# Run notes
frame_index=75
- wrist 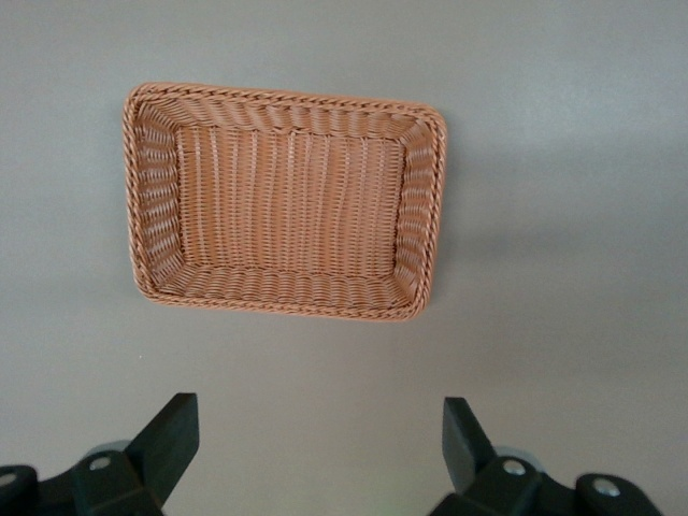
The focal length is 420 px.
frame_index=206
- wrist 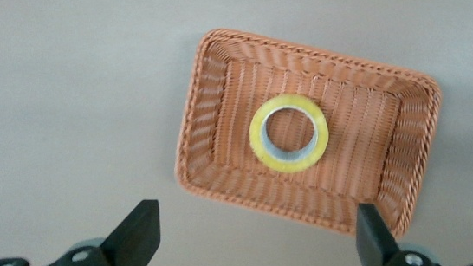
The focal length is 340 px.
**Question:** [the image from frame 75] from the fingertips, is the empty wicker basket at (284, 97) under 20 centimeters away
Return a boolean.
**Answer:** false

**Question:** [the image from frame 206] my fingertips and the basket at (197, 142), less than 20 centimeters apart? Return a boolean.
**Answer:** false

